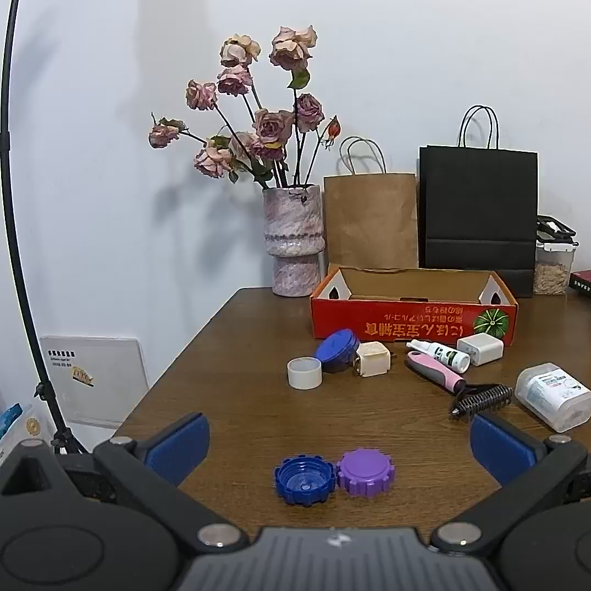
Pick the item nearer the photo's right edge: the round blue lid or the small spray bottle near (438, 354)?
the small spray bottle
If the gripper always grabs whichever remaining object is closest to the camera, would it grab the beige plug later than the blue cap near (302, 480)?
yes
If sunlight bounced off a mirror at the small spray bottle near (438, 354) and landed on the round blue lid, which way in the frame would the reflected light travel, right or left?
left
Where would you grab the light stand near (10, 221), its right or left side, to pull it out toward the nearest side edge of the image?
left
If this picture were rotated 90 degrees clockwise, which of the round blue lid or the purple cap near (365, 471) would be further left?
the purple cap
